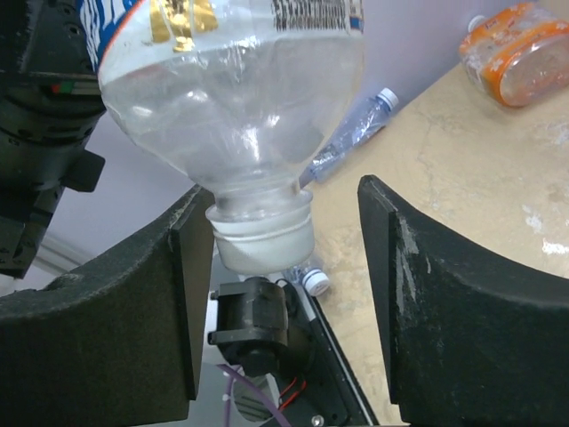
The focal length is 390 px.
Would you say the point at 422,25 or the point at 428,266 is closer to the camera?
the point at 428,266

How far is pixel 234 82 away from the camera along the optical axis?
109mm

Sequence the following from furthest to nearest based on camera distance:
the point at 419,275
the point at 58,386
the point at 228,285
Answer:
the point at 228,285 > the point at 419,275 > the point at 58,386

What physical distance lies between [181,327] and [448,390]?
0.072 m

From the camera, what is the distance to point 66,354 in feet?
0.211

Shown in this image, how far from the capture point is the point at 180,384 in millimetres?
108

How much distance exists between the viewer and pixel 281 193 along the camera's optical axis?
4.86 inches

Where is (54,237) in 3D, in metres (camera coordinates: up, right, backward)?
(-0.037, -0.346, -0.575)

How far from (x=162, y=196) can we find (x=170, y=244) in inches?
19.97

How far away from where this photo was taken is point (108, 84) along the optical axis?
114 millimetres

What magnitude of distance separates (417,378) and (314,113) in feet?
0.261

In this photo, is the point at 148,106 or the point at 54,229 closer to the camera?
the point at 148,106

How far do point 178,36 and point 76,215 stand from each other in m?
0.549

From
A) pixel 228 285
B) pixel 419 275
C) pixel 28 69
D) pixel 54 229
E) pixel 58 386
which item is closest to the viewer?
pixel 58 386

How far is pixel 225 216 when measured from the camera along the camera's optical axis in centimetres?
12.5

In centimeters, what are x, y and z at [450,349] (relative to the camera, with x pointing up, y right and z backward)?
(-2.7, 3.3, -7.6)

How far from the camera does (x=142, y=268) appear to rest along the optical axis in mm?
90

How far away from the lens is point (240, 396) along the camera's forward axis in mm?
563

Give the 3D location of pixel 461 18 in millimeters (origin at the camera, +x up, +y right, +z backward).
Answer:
(309, 281, -610)

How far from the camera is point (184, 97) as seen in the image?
111 millimetres

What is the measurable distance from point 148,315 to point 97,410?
2.4 centimetres

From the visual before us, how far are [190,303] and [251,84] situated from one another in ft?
0.218

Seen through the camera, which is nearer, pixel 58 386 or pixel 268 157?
pixel 58 386
